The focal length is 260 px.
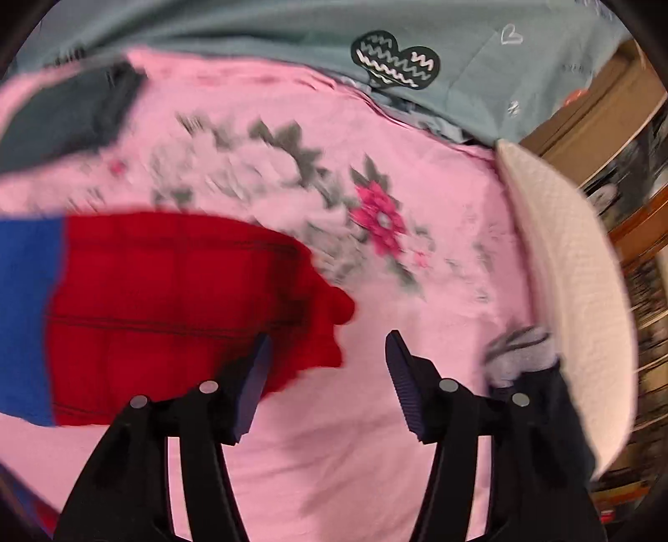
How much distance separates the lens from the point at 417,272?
24.4 centimetres

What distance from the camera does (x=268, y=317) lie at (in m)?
0.16

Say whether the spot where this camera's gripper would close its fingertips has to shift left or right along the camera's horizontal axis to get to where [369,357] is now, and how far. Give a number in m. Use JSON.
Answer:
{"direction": "right", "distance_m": 0.028}

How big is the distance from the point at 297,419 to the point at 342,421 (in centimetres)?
3.2

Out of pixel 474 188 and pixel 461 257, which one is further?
pixel 474 188

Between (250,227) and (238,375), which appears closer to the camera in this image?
(238,375)

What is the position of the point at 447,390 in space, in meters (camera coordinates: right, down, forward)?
(0.039, 0.039, 0.072)

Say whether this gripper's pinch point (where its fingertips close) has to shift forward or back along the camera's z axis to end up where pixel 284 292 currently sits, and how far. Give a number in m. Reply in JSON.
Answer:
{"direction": "forward", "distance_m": 0.036}

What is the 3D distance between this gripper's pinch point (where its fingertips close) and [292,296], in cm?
5.0

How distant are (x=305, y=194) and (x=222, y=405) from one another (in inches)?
6.95

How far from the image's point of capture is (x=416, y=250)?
258 mm

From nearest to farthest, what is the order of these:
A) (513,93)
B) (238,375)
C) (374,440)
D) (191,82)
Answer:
(238,375)
(374,440)
(191,82)
(513,93)

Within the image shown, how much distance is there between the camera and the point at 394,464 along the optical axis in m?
0.15

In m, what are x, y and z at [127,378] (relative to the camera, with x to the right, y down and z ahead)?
(-0.120, 0.063, 0.106)

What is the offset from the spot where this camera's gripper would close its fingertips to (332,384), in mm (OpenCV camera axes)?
(0, 40, 33)

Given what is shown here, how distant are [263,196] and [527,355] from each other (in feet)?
1.06

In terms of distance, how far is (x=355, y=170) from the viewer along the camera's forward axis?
245 mm

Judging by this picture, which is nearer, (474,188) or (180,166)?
(180,166)

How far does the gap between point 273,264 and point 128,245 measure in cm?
10.2

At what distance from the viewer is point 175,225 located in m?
0.15

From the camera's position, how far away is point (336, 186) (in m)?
0.23

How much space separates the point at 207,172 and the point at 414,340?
22.3cm

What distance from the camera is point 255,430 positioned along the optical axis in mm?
129

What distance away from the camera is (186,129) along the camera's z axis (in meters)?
0.18

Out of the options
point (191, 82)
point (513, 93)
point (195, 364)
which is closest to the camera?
point (195, 364)

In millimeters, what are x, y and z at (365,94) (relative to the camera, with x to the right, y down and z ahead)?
(48, -248, 295)

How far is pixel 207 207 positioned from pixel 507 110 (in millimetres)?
529
